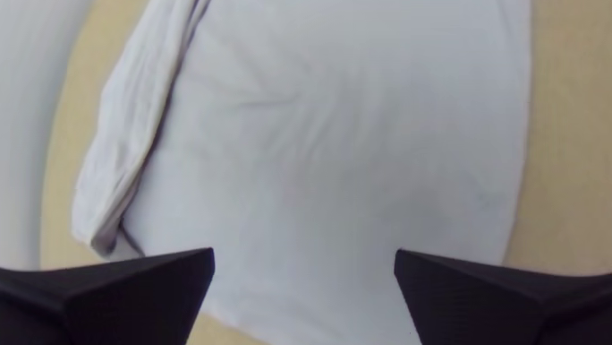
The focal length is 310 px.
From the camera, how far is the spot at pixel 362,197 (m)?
0.19 meters
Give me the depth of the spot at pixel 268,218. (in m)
0.21 meters
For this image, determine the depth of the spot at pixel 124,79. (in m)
0.29 meters
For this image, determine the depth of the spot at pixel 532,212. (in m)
0.16 meters
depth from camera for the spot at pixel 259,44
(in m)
0.23 meters
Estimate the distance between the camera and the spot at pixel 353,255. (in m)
0.19 meters
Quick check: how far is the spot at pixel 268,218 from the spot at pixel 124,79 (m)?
0.24 meters
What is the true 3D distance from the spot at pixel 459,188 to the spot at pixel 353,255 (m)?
0.08 meters
